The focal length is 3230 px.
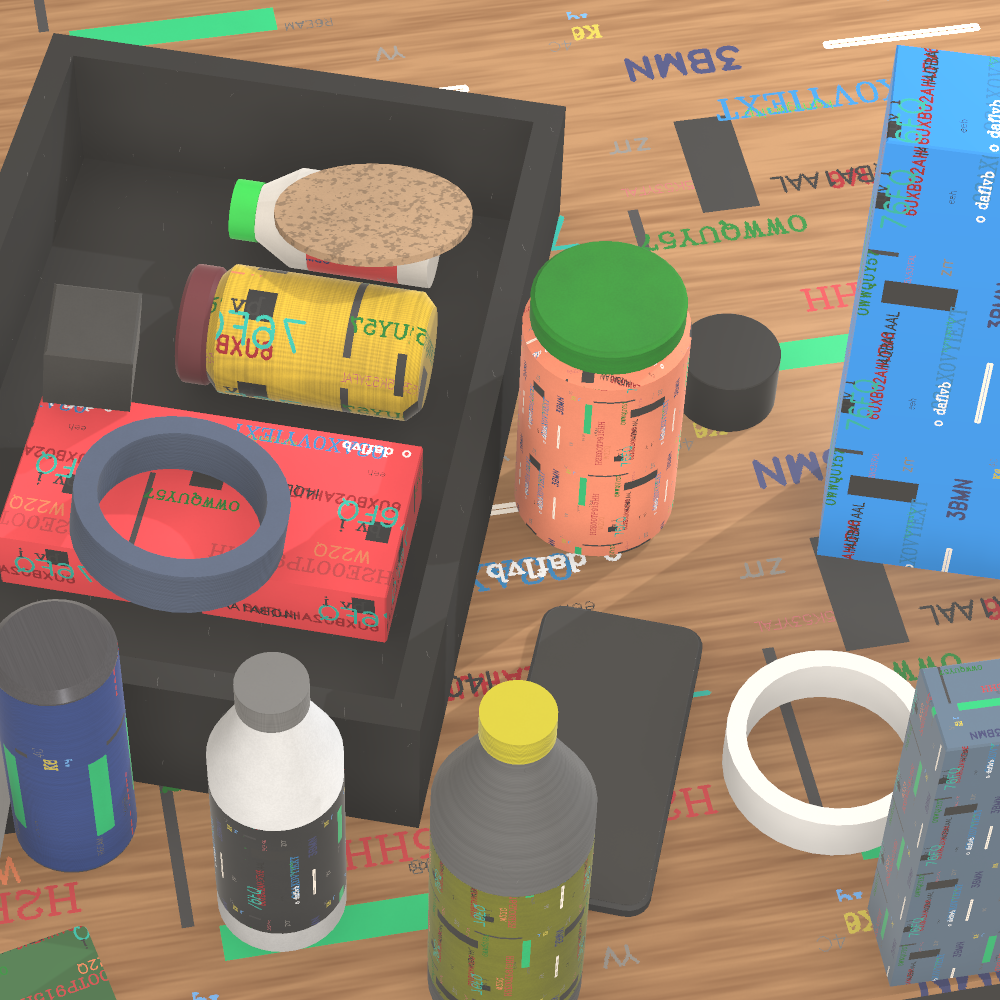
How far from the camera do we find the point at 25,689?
129.6 cm

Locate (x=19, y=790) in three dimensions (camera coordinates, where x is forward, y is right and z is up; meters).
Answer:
(1.357, -0.202, -0.122)

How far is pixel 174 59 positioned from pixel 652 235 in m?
0.257

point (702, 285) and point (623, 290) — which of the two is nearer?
point (623, 290)

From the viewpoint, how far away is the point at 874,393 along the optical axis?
142.3 centimetres

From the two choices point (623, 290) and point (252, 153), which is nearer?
point (623, 290)

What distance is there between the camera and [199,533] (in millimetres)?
1468

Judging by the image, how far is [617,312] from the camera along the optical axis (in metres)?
1.416

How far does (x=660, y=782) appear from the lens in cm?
142.6

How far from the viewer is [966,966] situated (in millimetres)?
1371

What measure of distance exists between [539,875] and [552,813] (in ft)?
0.092

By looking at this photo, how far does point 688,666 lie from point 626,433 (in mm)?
112

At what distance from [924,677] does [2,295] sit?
521 millimetres

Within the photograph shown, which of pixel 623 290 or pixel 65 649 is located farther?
pixel 623 290

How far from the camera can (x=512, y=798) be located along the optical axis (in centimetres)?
123.2

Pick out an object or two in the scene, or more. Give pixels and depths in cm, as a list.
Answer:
- cylinder (731, 372): 154.5 cm

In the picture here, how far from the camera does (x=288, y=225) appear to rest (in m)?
1.542

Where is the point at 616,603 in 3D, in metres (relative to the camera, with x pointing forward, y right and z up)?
(1.497, 0.054, -0.048)
